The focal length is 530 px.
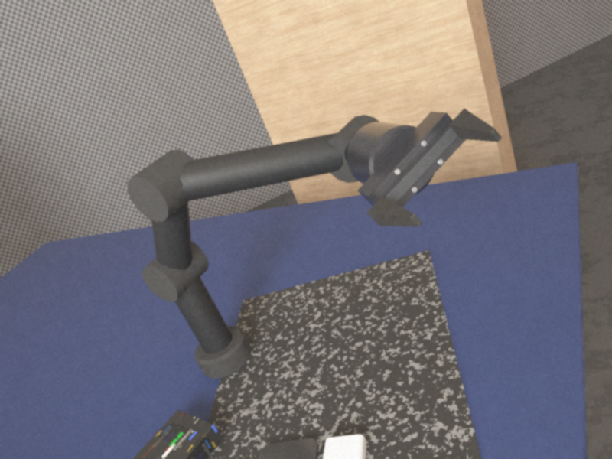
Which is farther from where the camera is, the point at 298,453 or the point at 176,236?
the point at 176,236

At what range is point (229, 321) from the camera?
871 millimetres

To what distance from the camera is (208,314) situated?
720 mm

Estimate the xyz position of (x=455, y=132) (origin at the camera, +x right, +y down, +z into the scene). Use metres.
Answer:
(0.131, -0.085, 0.469)

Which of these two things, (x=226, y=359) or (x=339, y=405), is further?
(x=226, y=359)

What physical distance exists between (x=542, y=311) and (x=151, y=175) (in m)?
0.48

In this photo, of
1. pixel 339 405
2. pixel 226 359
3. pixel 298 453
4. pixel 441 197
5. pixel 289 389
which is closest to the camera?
pixel 298 453

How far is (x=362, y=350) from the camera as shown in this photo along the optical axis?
0.69 m

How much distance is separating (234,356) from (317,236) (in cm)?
34.5

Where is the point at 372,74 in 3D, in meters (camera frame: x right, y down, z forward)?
(0.205, -0.479, 1.652)

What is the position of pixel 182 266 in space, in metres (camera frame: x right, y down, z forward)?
(-0.156, 0.047, 0.675)

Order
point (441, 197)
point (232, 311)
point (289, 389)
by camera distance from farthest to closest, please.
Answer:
point (441, 197) → point (232, 311) → point (289, 389)

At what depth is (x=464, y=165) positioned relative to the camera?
170.5 cm

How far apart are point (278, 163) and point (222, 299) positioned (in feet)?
1.33

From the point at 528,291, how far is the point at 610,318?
3.733ft

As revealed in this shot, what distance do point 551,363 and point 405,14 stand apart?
3.977 feet

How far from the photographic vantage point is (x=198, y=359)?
746 mm

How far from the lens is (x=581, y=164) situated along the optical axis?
2.41 metres

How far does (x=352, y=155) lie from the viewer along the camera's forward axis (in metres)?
0.55

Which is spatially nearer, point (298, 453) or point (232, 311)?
point (298, 453)

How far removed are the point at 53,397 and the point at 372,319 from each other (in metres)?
0.54

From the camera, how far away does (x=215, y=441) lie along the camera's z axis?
635 mm

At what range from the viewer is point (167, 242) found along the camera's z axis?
64.0 cm
